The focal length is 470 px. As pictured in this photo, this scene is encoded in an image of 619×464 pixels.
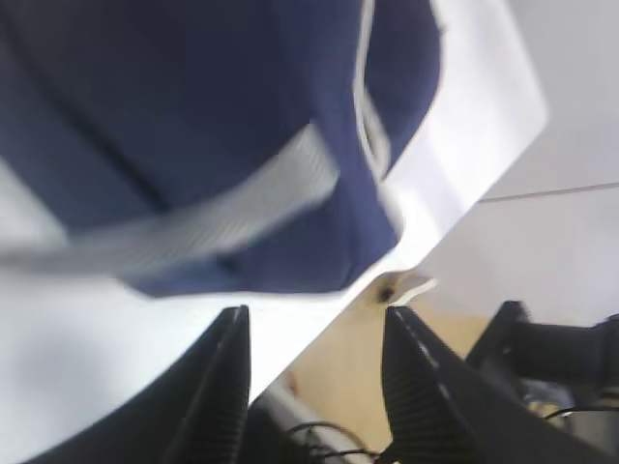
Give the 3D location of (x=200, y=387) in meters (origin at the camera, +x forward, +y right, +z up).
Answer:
(0.080, -0.018, -0.029)

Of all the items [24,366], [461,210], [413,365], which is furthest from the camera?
[461,210]

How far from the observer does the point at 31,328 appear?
11.10 inches

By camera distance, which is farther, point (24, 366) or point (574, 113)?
point (574, 113)

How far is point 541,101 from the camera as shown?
2.265 feet

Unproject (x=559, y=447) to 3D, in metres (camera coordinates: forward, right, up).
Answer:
(0.063, 0.033, -0.030)

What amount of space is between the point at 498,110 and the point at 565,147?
119mm

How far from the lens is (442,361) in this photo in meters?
0.090

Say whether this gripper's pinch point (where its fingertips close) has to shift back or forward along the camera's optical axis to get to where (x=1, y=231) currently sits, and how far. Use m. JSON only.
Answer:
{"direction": "forward", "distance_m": 0.151}

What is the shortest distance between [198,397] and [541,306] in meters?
0.925

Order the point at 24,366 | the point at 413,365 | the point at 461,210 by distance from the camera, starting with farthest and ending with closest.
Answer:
the point at 461,210 > the point at 24,366 > the point at 413,365

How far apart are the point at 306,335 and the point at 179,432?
36.9 cm

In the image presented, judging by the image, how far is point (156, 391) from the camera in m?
0.079

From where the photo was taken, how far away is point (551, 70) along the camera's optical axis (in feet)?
2.174

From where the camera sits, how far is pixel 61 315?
0.293m

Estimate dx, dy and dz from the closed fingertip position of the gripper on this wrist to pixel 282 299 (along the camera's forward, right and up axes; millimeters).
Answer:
(292, -26, -36)

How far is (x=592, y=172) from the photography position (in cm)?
70.8

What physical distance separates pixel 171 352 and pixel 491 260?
0.696 metres

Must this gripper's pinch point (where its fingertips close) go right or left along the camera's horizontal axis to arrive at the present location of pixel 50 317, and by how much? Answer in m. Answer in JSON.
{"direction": "left", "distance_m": 0.159}

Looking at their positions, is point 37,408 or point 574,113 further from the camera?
point 574,113

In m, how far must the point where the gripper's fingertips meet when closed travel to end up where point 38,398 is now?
0.239

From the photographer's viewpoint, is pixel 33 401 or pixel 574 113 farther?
pixel 574 113

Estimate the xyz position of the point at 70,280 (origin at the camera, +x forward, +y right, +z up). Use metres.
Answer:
(0.298, -0.149, -0.040)

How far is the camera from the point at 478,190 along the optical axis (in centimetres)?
63.8

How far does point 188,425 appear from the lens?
69 millimetres

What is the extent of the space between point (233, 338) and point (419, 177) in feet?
1.655

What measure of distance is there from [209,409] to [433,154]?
56.2cm
